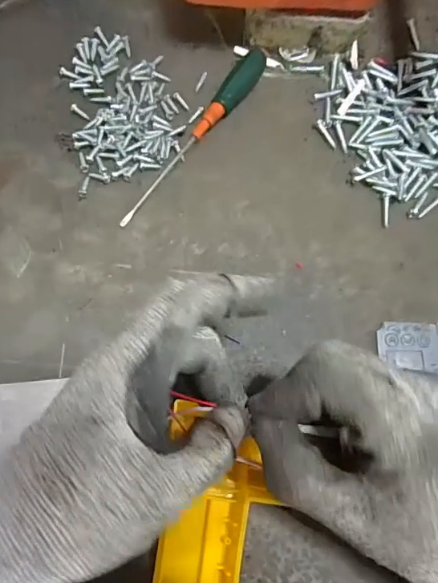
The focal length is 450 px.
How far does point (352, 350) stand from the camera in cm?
19.7

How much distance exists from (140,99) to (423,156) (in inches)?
7.66

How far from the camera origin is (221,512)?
0.248 meters

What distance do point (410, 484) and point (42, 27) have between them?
342mm

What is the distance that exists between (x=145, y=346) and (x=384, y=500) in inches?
4.46

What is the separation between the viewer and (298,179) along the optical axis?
1.056 ft

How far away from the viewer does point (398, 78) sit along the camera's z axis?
1.148 feet

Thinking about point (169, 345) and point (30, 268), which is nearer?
point (169, 345)

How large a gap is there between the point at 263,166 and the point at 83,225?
4.98 inches

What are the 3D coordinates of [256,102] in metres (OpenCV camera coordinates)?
(0.023, -0.127, 0.327)

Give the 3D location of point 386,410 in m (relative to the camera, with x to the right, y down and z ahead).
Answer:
(0.061, 0.045, 0.171)

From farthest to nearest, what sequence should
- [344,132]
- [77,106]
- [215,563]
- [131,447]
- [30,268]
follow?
1. [344,132]
2. [77,106]
3. [30,268]
4. [215,563]
5. [131,447]

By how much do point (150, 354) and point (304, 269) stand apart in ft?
0.545

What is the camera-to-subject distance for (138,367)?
16.0 cm

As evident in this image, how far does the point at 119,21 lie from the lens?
1.061 feet

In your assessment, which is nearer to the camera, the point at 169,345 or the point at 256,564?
the point at 169,345

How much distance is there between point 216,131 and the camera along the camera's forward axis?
31.2cm

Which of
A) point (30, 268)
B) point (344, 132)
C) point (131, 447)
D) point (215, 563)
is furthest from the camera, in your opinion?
point (344, 132)

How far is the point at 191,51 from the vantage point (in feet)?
1.076

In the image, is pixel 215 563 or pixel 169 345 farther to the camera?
pixel 215 563

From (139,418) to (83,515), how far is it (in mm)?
38

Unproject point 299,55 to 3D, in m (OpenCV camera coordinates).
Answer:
(0.052, -0.160, 0.338)

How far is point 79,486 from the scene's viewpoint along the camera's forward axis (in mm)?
142
